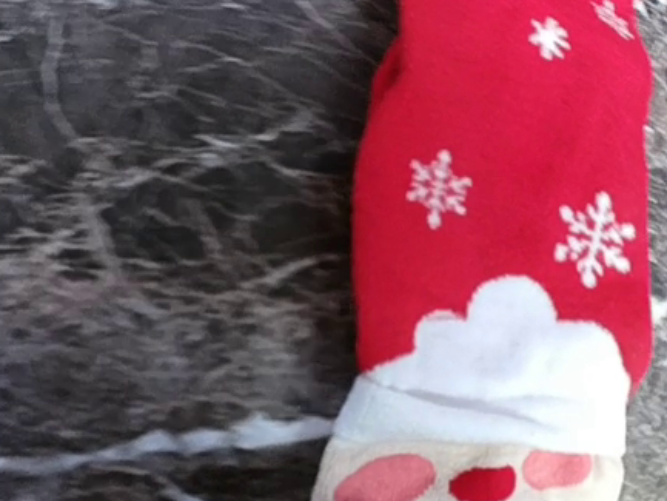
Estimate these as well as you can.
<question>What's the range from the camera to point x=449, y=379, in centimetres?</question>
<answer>~9.3 cm</answer>
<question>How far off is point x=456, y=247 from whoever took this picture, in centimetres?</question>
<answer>~9.7 cm</answer>
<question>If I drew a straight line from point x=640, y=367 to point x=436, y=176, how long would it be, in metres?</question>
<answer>~0.066 m</answer>
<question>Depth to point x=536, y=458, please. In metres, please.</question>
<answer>~0.095 m</answer>
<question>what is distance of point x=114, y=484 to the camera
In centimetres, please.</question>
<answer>~8.4 cm</answer>
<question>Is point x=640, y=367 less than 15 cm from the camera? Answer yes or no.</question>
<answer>yes</answer>
